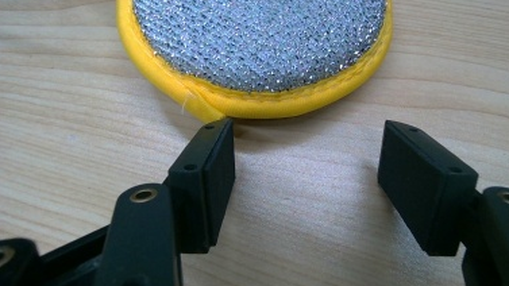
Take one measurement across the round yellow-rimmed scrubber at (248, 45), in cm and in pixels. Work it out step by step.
Real size ≈ 10.6 cm
Edge pixels: (124, 45), (388, 45)
Apparent size = 388 - 124 = 264 px
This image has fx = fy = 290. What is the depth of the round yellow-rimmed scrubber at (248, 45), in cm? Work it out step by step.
Depth = focal length * real size / apparent size = 290 * 10.6 / 264 = 11.6 cm
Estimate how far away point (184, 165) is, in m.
0.068
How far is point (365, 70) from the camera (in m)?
0.118
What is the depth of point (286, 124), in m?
0.123
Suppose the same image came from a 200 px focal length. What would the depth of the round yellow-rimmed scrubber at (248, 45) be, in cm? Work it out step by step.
Depth = focal length * real size / apparent size = 200 * 10.6 / 264 = 8.0 cm
